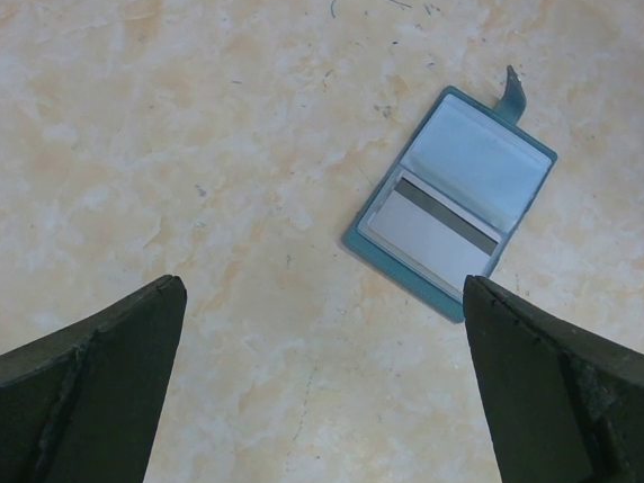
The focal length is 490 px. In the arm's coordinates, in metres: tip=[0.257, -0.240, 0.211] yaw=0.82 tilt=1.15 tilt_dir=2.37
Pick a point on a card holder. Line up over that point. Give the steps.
Card holder: pixel (438, 220)
Going straight down, the gripper lands at: (310, 332)
Offset right in the picture ≈ 0.093 m
Offset up in the picture ≈ 0.080 m
Picture right, in the arm's axes = (cos(yaw), sin(yaw)) = (cos(0.82), sin(0.82)) = (0.682, 0.731)
Picture up, in the arm's axes = (-sin(yaw), cos(yaw)) = (-0.731, 0.682)
Move = offset right · picture right + offset up · picture up = 0.093 · (0.682, 0.731) + 0.080 · (-0.731, 0.682) = (0.005, 0.123) m
Goal = tip + move = (0.257, -0.240) + (0.005, 0.123) = (0.262, -0.117) m
Length of the move = √(0.005² + 0.123²) = 0.123 m
Lined up before moving (within 0.02 m)? 0.123 ≥ 0.02, so no
